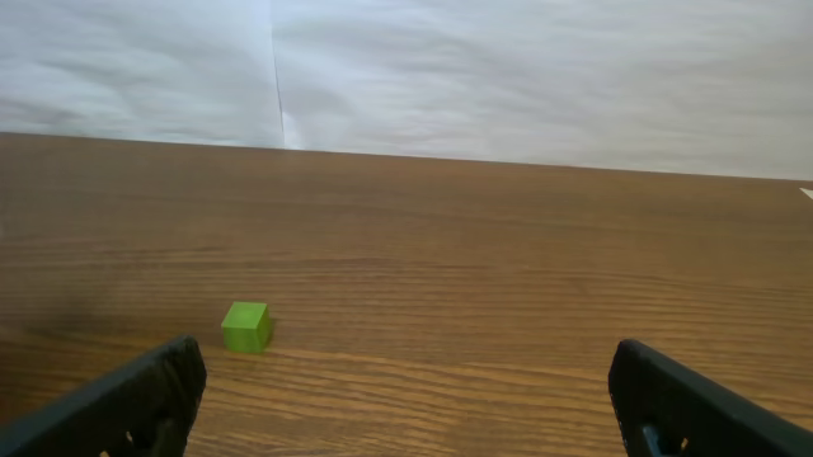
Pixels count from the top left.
The distance between the camera and the matte green cube comes out to 303 mm.
Seen from the wrist camera, the matte green cube is offset from the fingertips by 118 mm to the left.
